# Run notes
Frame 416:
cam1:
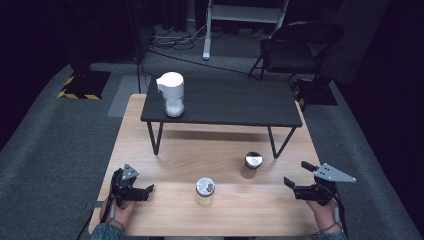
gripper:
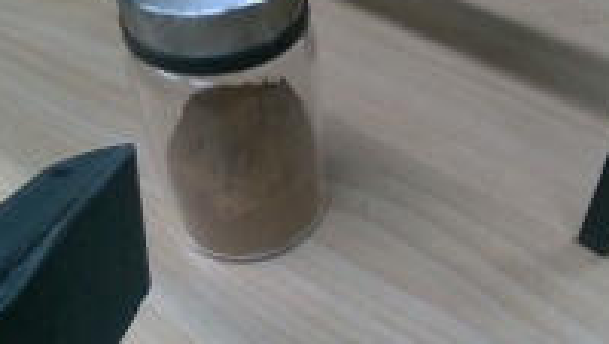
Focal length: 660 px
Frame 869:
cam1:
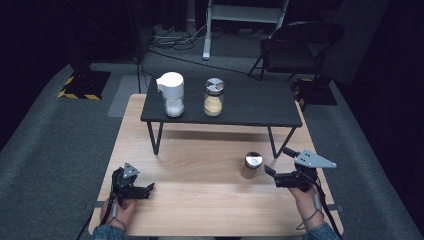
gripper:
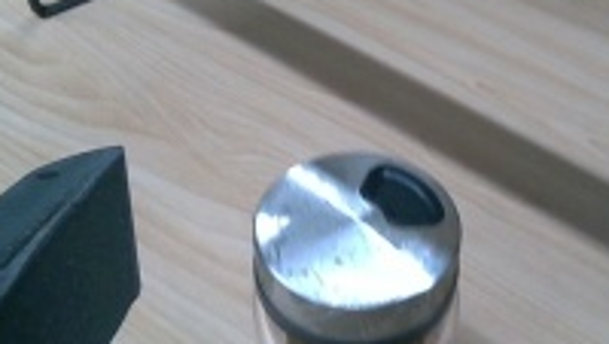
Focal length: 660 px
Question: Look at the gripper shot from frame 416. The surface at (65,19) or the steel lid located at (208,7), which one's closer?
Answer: The steel lid located at (208,7), by the look of it.

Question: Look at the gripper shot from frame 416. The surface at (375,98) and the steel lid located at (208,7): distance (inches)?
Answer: I get 5.6 inches.

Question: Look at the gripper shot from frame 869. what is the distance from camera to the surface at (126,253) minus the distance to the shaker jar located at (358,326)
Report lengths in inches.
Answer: -2.3 inches, approximately.

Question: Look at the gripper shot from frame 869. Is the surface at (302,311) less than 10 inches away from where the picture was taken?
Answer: yes

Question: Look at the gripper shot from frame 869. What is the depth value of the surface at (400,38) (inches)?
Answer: Around 16.3 inches.

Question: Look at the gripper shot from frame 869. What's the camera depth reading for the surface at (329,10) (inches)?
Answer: Depth: 17.4 inches.

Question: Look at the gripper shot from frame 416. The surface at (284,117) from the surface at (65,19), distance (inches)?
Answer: Roughly 8.0 inches.

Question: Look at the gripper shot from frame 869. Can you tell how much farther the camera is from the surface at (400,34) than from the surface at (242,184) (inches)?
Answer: That's about 3.7 inches.

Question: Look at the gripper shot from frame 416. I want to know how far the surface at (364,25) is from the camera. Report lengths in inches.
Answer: Depth: 13.2 inches.

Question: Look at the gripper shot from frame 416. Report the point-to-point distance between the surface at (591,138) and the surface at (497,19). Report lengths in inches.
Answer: 3.7 inches

